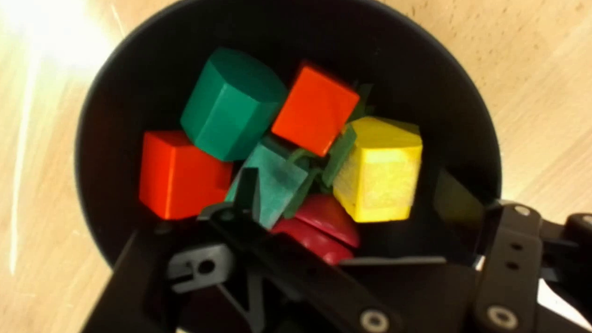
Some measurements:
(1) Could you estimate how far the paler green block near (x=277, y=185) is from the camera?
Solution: I'd estimate 6.4 inches.
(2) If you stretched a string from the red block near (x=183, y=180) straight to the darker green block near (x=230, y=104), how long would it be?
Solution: Looks like 1.7 inches.
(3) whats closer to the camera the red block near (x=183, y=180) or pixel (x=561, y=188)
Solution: The red block near (x=183, y=180), I think.
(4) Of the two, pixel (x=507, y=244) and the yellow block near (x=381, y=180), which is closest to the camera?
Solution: Pixel (x=507, y=244).
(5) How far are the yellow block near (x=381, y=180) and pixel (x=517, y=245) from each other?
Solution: Close to 2.6 inches.
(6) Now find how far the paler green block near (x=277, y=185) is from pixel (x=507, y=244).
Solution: It's about 3.8 inches.
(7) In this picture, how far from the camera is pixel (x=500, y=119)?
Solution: It's 7.1 inches away.
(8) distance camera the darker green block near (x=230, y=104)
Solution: The depth is 5.7 inches.
